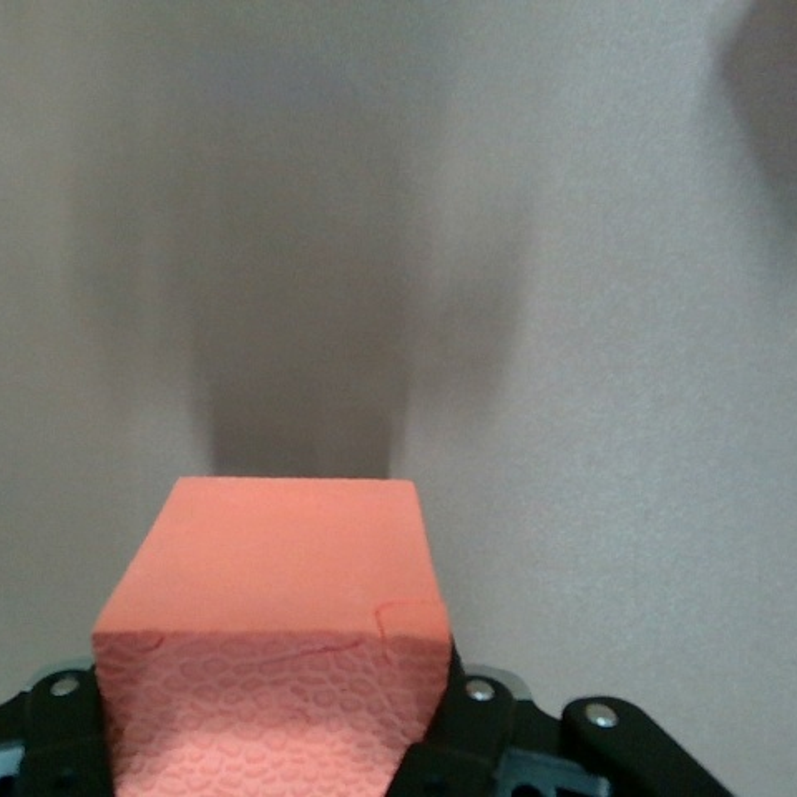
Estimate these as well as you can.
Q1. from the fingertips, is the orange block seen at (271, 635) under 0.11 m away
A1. yes

